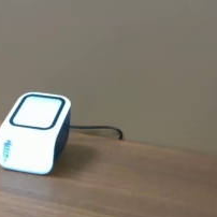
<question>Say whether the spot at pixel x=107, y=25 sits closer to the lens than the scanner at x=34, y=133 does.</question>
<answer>no</answer>
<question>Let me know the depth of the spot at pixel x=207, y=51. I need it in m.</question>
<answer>0.569 metres</answer>
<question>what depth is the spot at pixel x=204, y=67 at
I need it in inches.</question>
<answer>22.7 inches</answer>
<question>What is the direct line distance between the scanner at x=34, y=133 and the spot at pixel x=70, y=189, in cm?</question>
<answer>9.5 centimetres</answer>
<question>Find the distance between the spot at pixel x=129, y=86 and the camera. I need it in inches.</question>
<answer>24.3 inches</answer>
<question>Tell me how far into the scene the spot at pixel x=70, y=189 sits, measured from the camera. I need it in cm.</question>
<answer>47.6 centimetres</answer>
